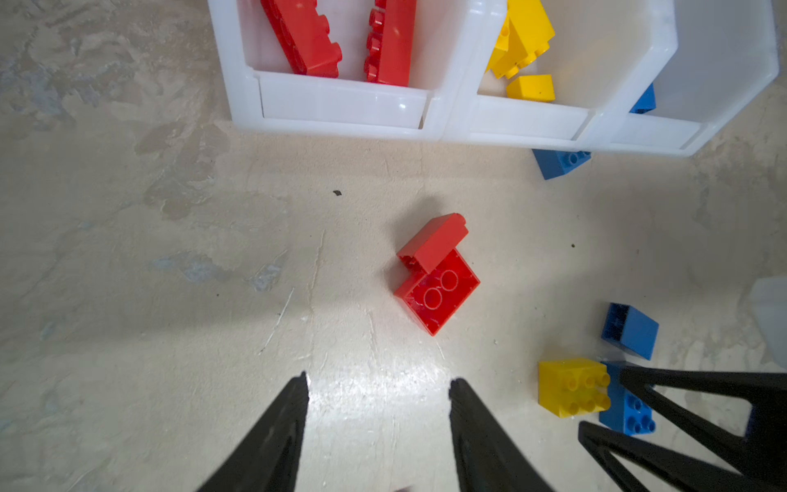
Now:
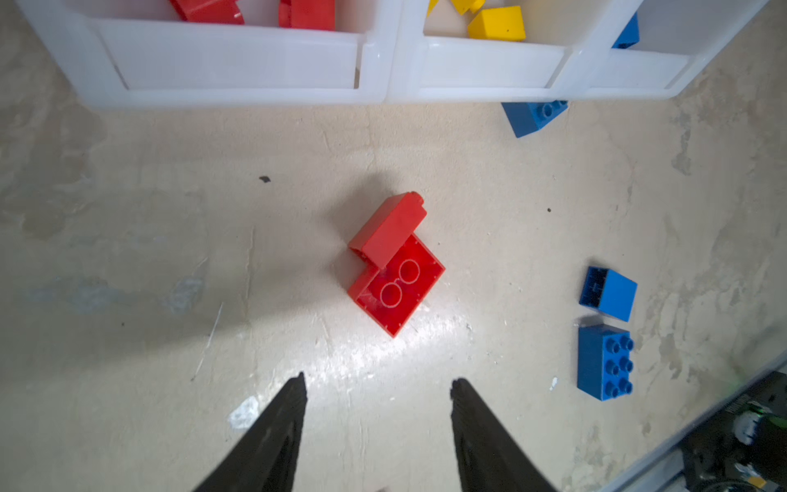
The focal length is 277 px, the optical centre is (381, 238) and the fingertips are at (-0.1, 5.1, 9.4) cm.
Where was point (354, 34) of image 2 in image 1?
[425, 90]
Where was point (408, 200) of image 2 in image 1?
[453, 219]
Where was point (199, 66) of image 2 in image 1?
[313, 105]
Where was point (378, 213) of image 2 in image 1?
[426, 228]
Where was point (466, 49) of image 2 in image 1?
[507, 106]
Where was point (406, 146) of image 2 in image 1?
[450, 178]
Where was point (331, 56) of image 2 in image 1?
[405, 105]
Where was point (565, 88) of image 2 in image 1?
[588, 141]
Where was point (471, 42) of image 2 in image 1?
[510, 100]
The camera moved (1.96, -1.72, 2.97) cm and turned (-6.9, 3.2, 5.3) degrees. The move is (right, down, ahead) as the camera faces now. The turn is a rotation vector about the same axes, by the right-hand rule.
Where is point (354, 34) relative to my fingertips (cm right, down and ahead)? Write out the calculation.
Match in image 1: (425, 90)
Lens distortion: small
With the camera's turn undone = (425, 90) rotated by (6.9, -3.2, -5.3) degrees = (396, 42)
Disparity in x = 396 − 354 = 42 px
Pixels from centre = 396 − 381 = 15 px
Depth = (focal length × move right − pixels from centre × move ahead) / disparity = (277 × 1.96 − 15 × 2.97) / 42 = (542.92 − 44.55) / 42 = 498.37 / 42 = 11.9 cm
Right of the camera ≈ -1.2 cm
Down from the camera ≈ -8.2 cm
Offset = (right, down, depth) − fingertips = (-1.2, -8.2, 11.9) − (-0.1, 5.1, 9.4) = (-1.1, -13.3, 2.5) cm
Would the fingertips close on that exact spot? no
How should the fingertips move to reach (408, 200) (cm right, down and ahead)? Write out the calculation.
Match in image 1: (453, 219)
Lens distortion: small
With the camera's turn undone = (453, 219) rotated by (6.9, -3.2, -5.3) degrees = (434, 180)
Disparity in x = 434 − 408 = 26 px
Pixels from centre = 434 − 381 = 53 px
Depth = (focal length × move right − pixels from centre × move ahead) / disparity = (277 × 1.96 − 53 × 2.97) / 26 = (542.92 − 157.41) / 26 = 385.51 / 26 = 14.8 cm
Right of the camera = (x − centre x) × depth / focal length = (408 − 381) × 14.8 / 277 = 1.4 cm
Down from the camera = (y − centre y) × depth / focal length = (200 − 238) × 14.8 / 277 = -2.0 cm
Offset = (right, down, depth) − fingertips = (1.4, -2.0, 14.8) − (-0.1, 5.1, 9.4) = (1.5, -7.1, 5.4) cm
Would the fingertips close on that exact spot? no
